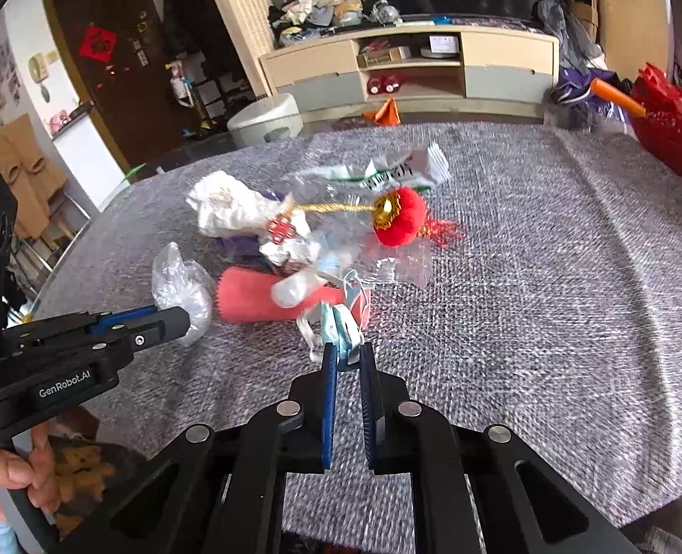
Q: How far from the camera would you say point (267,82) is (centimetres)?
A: Maybe 125.8 centimetres.
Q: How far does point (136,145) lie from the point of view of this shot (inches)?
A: Estimated at 63.2 inches.
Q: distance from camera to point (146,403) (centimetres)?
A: It's roughly 16.2 centimetres from the lens.
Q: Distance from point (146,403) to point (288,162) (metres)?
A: Roughly 0.285 metres in a straight line.
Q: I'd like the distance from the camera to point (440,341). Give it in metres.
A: Point (440,341) sits about 0.149 metres away.
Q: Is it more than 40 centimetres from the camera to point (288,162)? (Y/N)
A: N
